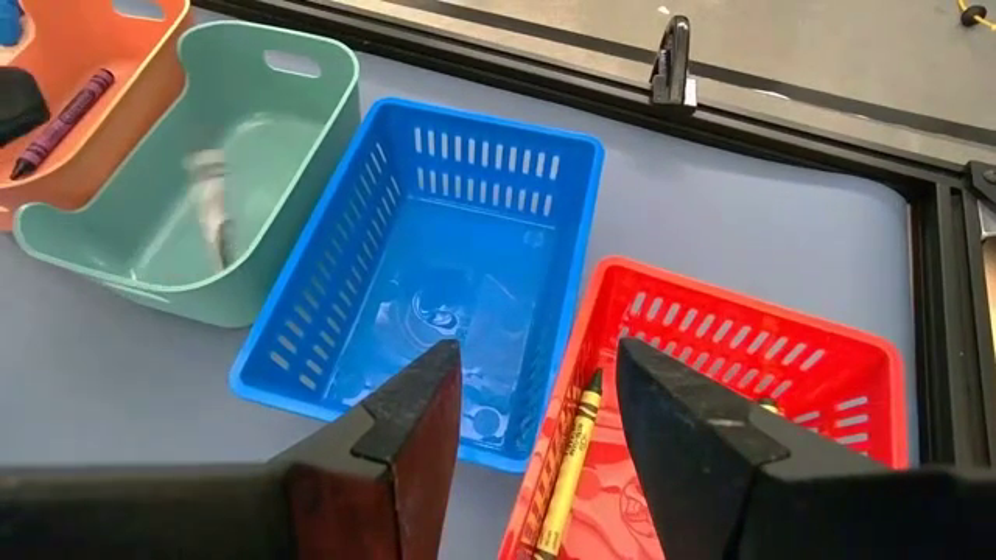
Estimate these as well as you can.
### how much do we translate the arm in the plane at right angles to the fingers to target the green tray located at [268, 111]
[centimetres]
Left 14.8 cm, then up 4.3 cm.

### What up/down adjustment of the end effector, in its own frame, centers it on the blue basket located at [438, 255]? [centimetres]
Down 2.6 cm.

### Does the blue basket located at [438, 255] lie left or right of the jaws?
Left.

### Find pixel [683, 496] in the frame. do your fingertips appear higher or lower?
Higher.

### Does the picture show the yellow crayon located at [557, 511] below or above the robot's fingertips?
Below.

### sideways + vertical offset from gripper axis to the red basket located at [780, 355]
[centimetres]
Right 10.3 cm, then down 4.4 cm.

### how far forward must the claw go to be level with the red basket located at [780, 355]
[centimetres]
8.3 cm.

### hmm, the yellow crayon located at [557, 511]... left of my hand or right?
Right.

